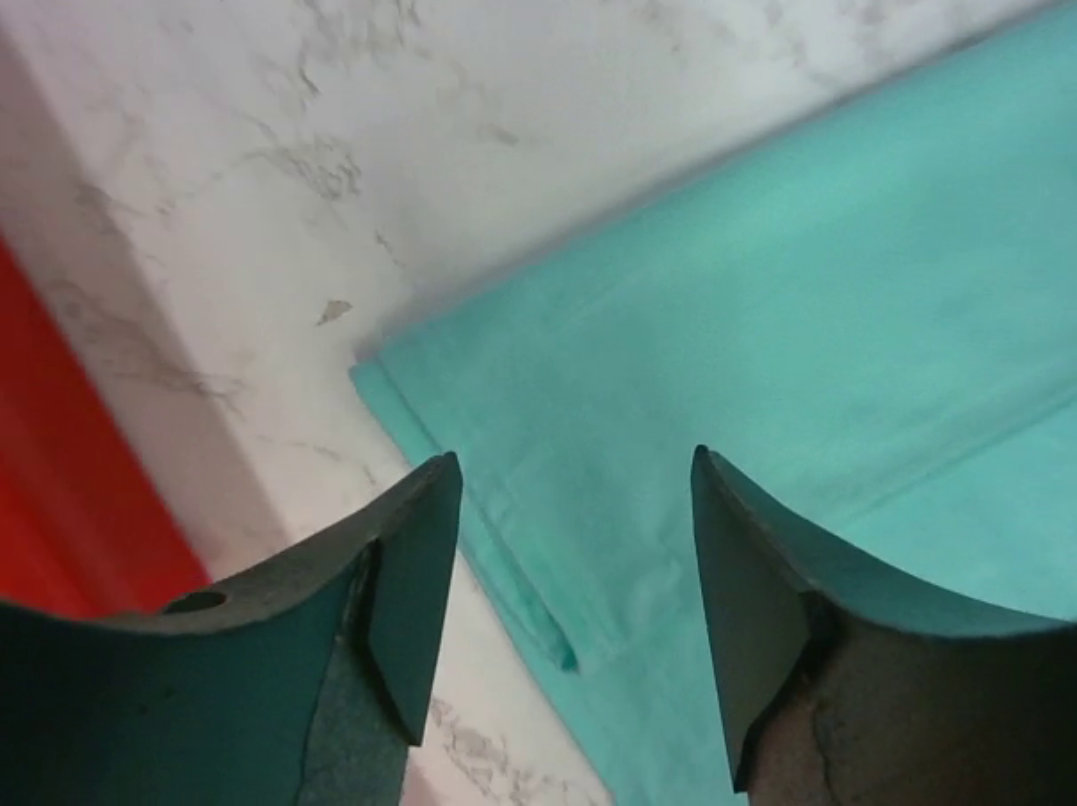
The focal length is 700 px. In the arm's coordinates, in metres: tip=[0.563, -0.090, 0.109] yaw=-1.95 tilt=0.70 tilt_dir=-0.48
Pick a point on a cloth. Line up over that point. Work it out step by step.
Cloth: pixel (883, 308)
Spot straight below the gripper: (553, 390)
Error right in the picture ≈ 0.114 m
Error up in the picture ≈ 0.026 m
Picture right, in the arm's axes = (cos(yaw), sin(yaw)) = (cos(-1.95), sin(-1.95)) = (-0.370, -0.929)
Picture up, in the arm's axes = (-sin(yaw), cos(yaw)) = (0.929, -0.370)
Move = error right × picture right + error up × picture up = 0.114 × (-0.370, -0.929) + 0.026 × (0.929, -0.370) = (-0.018, -0.116) m
Goal = tip + move = (0.563, -0.090) + (-0.018, -0.116) = (0.545, -0.206) m
Distance to move = √((-0.018)² + (-0.116)²) = 0.117 m
Lined up already (within 0.02 m)? 0.117 ≥ 0.02, so no
